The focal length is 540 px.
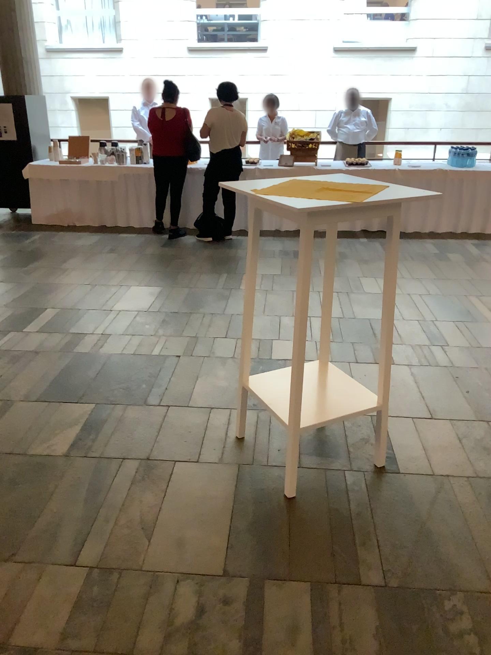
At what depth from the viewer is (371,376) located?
3.33 metres

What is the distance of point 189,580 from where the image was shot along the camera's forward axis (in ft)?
5.95

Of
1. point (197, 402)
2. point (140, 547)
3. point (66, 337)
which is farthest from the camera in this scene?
point (66, 337)

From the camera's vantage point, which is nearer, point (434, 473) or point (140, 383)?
point (434, 473)

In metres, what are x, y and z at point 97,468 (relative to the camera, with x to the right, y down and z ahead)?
(-0.65, 0.62, 2.37)

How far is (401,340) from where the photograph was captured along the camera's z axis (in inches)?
142

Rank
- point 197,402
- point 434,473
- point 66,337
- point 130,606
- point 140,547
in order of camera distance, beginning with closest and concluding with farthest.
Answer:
point 130,606
point 140,547
point 434,473
point 197,402
point 66,337

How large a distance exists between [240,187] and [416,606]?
5.20ft

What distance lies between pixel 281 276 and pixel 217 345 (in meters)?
1.43

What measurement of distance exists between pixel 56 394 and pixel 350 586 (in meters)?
1.86

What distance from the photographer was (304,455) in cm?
246

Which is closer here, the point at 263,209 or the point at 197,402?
the point at 263,209

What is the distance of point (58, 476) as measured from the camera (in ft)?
7.59

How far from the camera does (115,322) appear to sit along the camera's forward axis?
3904 millimetres

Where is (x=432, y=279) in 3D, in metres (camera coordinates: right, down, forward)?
(1.65, -0.42, 4.84)

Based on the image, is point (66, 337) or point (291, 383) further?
point (66, 337)

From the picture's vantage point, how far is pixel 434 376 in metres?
3.14

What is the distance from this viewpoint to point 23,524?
2.06m

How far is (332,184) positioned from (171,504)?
1.40 metres

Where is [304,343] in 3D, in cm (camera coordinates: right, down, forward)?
(23, 7, 216)

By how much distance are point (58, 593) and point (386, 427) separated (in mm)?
1575

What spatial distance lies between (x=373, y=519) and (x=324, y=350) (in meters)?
0.74

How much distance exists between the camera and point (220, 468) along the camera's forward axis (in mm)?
2383
